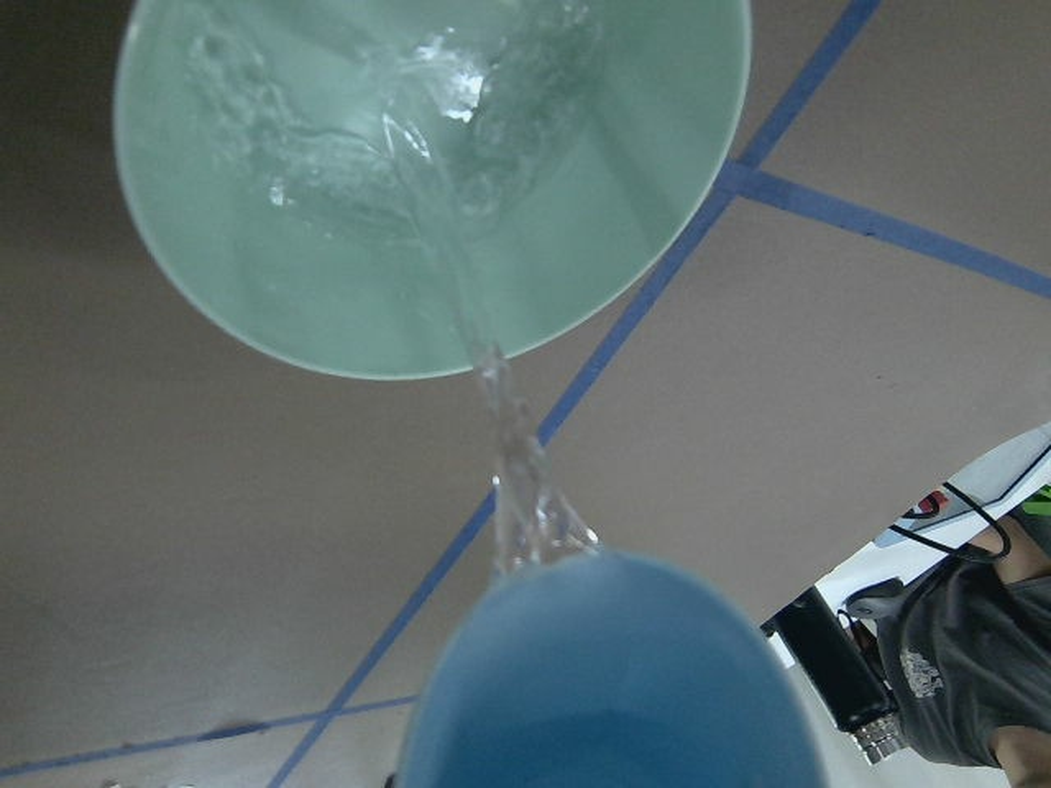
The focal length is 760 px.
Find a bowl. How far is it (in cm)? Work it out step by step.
Location: (245, 265)
Edge pixels: (123, 190), (708, 190)
Span in pixels = 708 − 123 = 585 px
Physical span ≈ 11.9 cm
Depth = focal length × physical span / span in pixels = 760 × 11.9 / 585 = 15.5 cm
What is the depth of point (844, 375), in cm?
36.9
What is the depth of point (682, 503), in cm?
41.1
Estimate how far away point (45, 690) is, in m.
0.314
